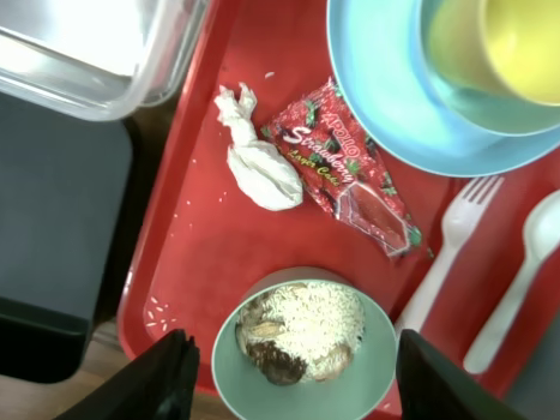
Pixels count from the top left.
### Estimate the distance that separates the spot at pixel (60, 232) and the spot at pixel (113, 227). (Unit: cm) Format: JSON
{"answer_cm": 3.7}

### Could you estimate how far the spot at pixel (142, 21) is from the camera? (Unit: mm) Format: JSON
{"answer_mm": 231}

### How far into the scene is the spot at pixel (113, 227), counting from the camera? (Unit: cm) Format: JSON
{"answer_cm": 26.4}

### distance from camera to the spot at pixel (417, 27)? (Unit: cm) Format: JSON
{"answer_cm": 22.7}

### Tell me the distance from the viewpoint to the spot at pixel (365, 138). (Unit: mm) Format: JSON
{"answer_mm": 250}

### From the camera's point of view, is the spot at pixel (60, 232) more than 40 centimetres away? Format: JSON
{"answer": false}

